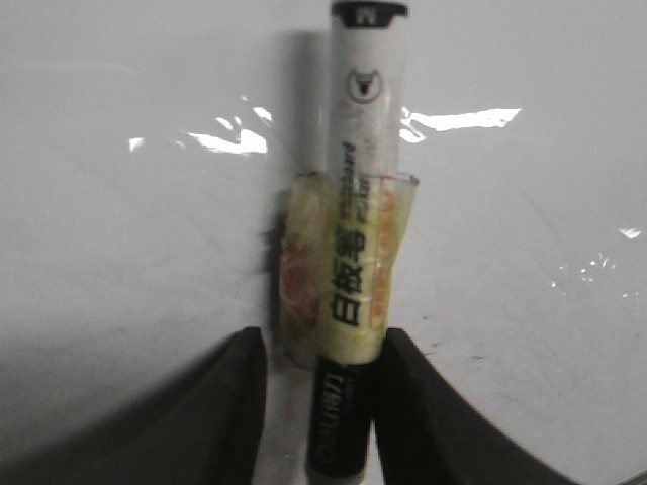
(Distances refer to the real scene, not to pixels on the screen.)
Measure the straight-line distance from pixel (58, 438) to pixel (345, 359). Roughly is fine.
Somewhere around 0.07 m.
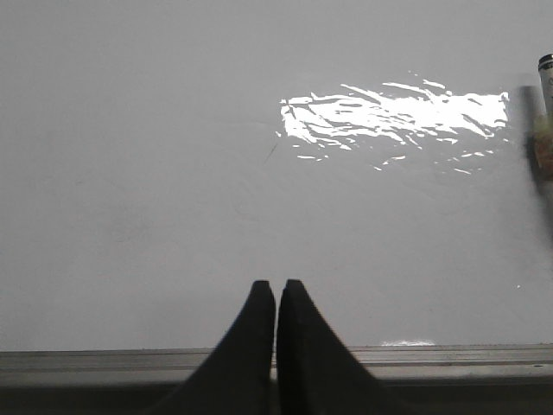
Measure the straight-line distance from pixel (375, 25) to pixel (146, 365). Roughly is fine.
Somewhere around 0.29 m.
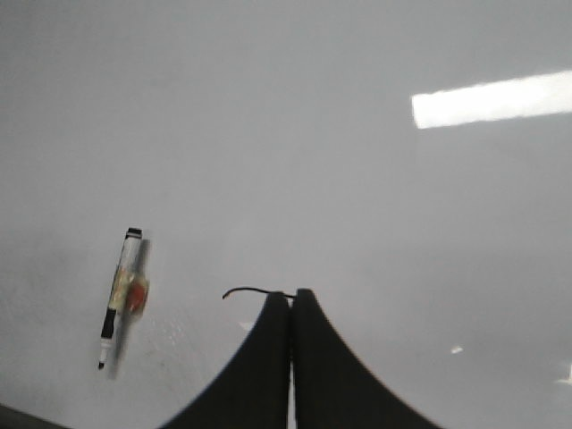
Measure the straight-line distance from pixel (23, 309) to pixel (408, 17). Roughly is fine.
Somewhere around 0.51 m.
